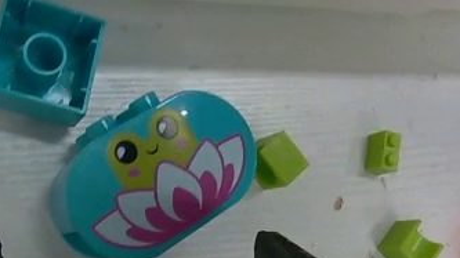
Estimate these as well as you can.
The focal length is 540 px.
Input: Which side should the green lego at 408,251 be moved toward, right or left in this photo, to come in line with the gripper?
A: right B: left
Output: B: left
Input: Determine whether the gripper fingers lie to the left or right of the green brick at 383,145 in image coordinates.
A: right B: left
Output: B: left
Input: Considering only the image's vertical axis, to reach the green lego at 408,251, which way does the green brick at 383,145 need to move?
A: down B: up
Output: A: down
